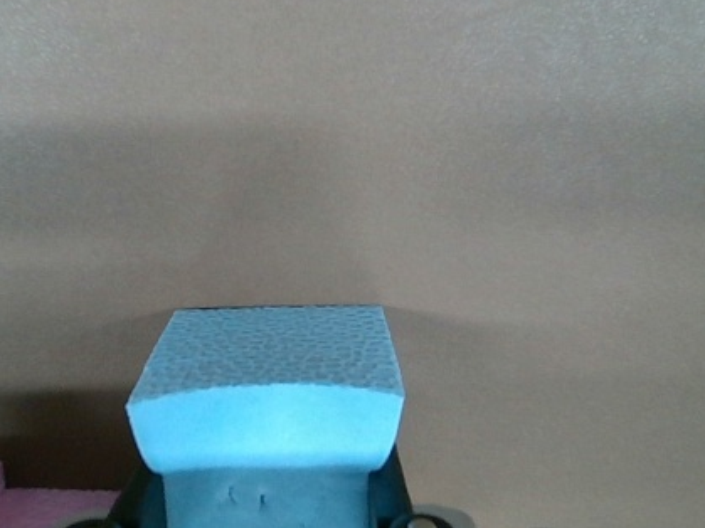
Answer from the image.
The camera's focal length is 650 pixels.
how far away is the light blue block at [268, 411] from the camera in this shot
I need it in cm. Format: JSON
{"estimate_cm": 13.4}
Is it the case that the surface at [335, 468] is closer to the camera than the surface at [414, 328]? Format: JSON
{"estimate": true}
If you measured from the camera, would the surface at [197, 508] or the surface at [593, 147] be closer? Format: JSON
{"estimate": "surface at [197, 508]"}
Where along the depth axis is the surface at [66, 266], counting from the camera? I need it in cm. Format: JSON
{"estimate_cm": 18.7}
